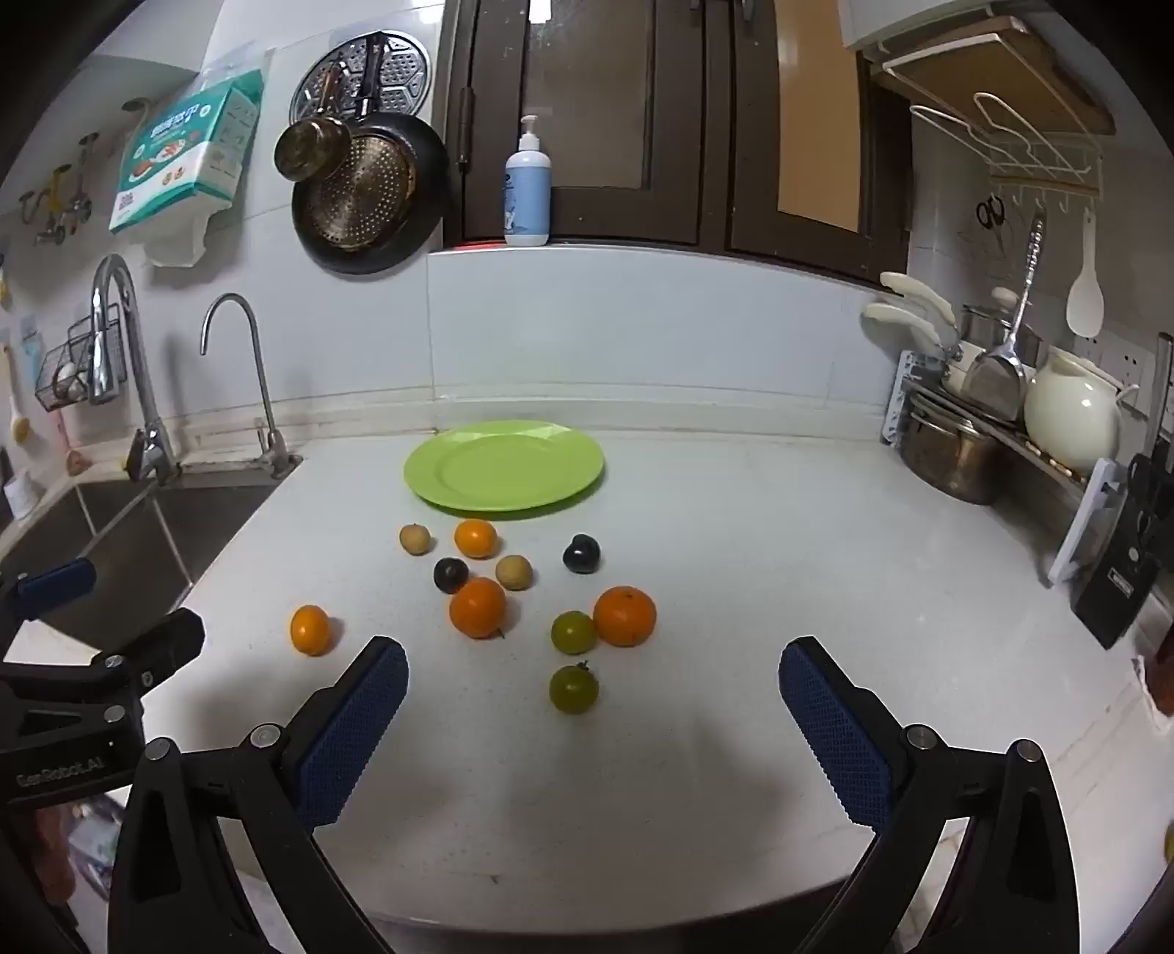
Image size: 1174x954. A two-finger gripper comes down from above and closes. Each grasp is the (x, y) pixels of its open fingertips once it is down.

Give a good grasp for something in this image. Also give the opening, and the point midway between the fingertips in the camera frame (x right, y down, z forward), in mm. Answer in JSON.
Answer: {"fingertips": [[531, 696], [616, 698]], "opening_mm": 49, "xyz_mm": [-11, 112, 245]}

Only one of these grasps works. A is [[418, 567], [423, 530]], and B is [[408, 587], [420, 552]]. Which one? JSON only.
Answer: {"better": "A", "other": "finger_hits_object"}

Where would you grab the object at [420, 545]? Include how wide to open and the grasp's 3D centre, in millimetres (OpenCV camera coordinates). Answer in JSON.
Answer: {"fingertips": [[395, 550], [440, 542]], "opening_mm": 40, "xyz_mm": [-148, 36, 361]}

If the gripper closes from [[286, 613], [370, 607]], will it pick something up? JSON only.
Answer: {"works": false, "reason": "misses"}

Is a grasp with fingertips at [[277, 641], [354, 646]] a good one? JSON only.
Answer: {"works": true}

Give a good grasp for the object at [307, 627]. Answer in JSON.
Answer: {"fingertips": [[283, 655], [346, 625]]}

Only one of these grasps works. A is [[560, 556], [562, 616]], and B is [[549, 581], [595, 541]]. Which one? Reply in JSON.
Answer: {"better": "B", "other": "slips"}

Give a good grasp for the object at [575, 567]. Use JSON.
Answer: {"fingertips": [[550, 562], [611, 564]]}

